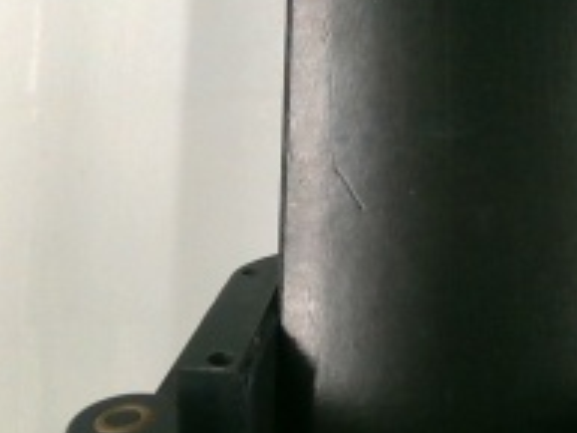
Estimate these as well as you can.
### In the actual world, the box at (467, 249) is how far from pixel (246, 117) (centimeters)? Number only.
10.4

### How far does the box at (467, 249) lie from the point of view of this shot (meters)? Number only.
0.078

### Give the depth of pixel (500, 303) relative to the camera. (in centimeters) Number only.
7.6

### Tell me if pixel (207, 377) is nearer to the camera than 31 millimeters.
nope

